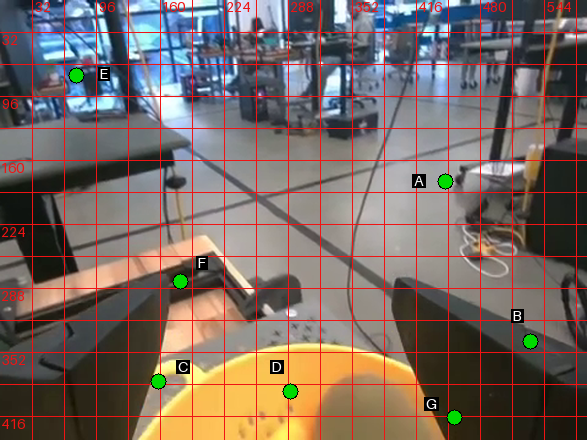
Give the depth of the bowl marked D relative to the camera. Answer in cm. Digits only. 20.9
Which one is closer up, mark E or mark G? mark G
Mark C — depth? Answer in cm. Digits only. 18.5
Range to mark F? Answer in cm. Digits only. 62.6
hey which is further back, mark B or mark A mark A
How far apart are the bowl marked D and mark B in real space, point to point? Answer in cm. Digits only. 15.7
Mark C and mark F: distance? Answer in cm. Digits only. 45.8
